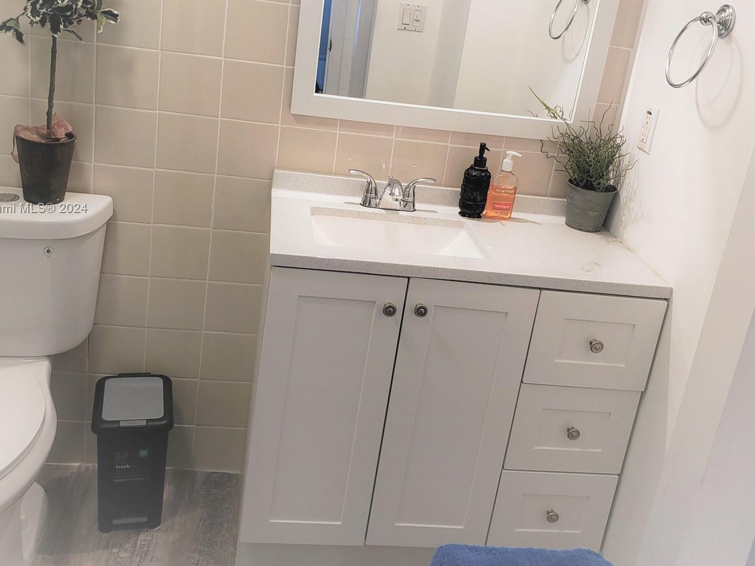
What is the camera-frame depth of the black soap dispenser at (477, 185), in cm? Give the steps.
Edge pixels: (483, 142), (468, 218)
Physical size across the view: about 20.6 cm
Apparent size = sqrt((483 - 468)^2 + (218 - 142)^2) = 77 px
Focal length: about 720 px
Distance from the camera = focal length * physical size / apparent size = 720 * 20.6 / 77 = 192.6 cm
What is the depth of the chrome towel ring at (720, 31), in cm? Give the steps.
Edge pixels: (730, 4), (668, 85)
Physical size across the view: about 22.2 cm
Apparent size = sqrt((730 - 668)^2 + (85 - 4)^2) = 102 px
Distance from the camera = focal length * physical size / apparent size = 720 * 22.2 / 102 = 156.7 cm
